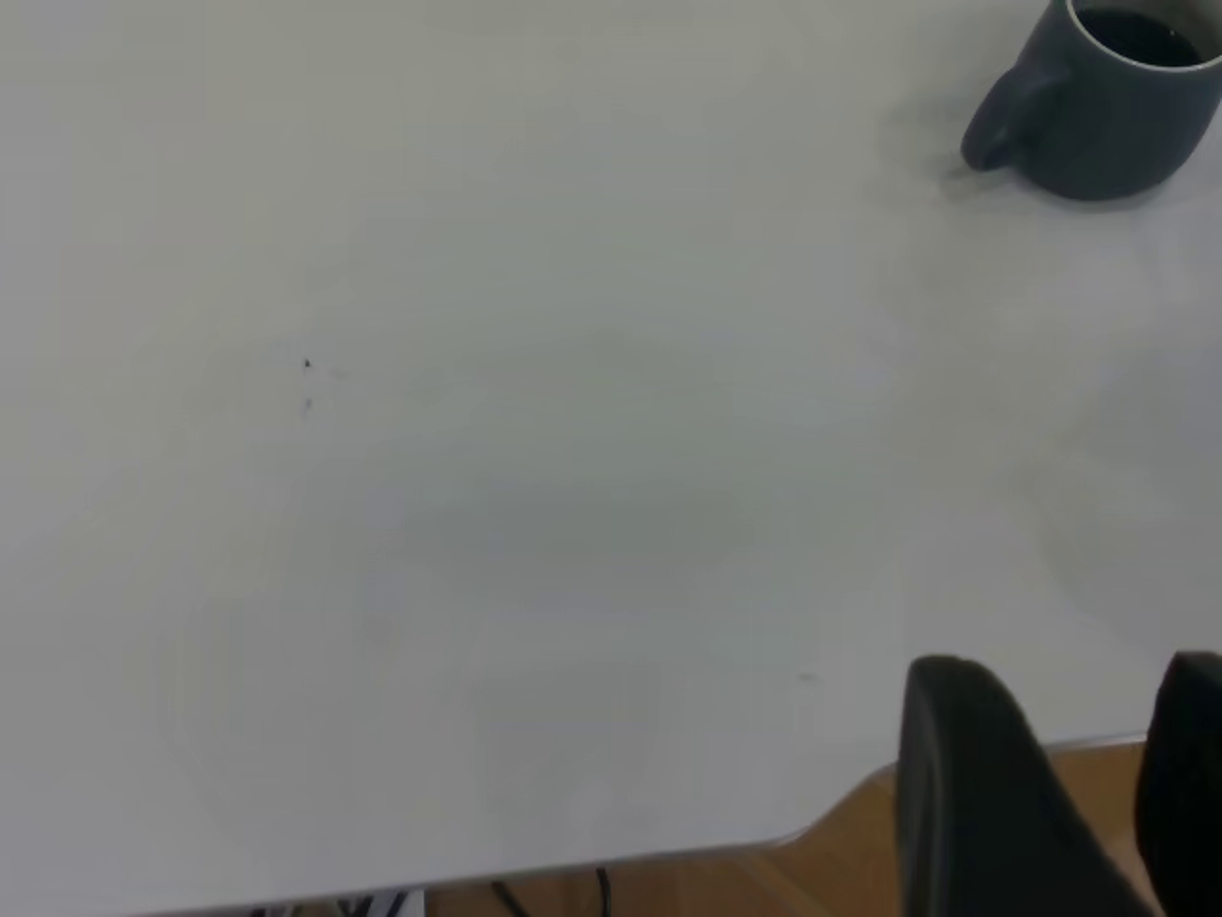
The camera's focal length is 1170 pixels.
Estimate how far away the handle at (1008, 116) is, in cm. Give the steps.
True span ≈ 6.0 cm
Edges: (971, 167), (1050, 62)
Span in the image = sqrt((1050 - 971)^2 + (167 - 62)^2) = 131 px
Depth = focal length * true span / span in the image = 1170 * 6.0 / 131 = 53.6 cm
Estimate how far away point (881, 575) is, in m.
0.49
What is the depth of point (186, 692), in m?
0.47
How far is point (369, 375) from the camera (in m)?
0.54
